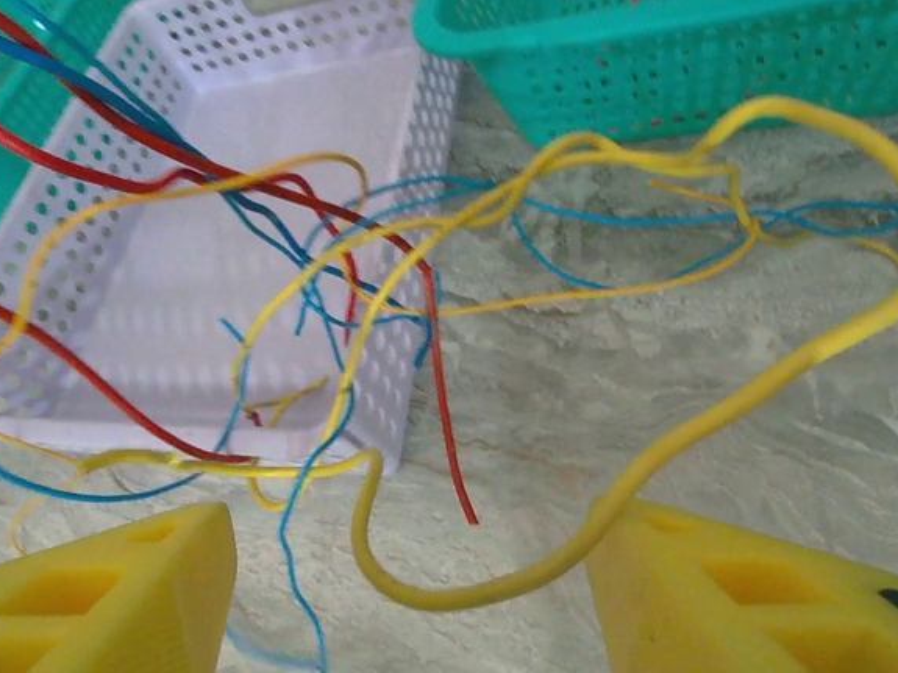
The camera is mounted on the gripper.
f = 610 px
What is the lateral distance, with direction, from the gripper tips to the teal basket near (611, 28)? (Unit: mm) Roughly is fine.
Answer:
80 mm to the right
In the approach direction, what's the distance between the fingertips and the teal basket near (611, 28)? (Unit: mm) Roughly is fine.
Answer:
186 mm
